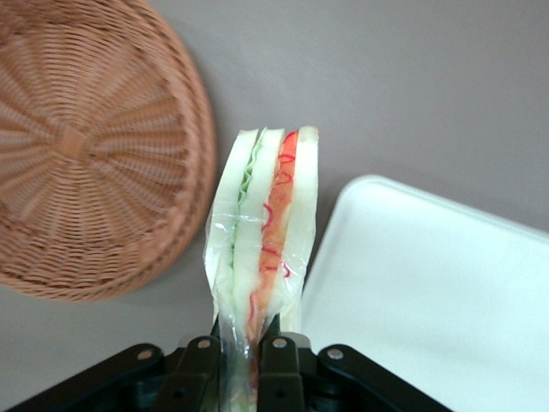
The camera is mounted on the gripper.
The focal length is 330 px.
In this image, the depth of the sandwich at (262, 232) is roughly 14.2 centimetres.
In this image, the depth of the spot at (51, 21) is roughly 30.0 centimetres.
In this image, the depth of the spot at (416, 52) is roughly 30.8 centimetres.
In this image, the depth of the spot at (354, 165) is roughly 33.2 centimetres.
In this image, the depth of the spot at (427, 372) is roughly 37.4 centimetres.
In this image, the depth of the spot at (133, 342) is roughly 38.3 centimetres.
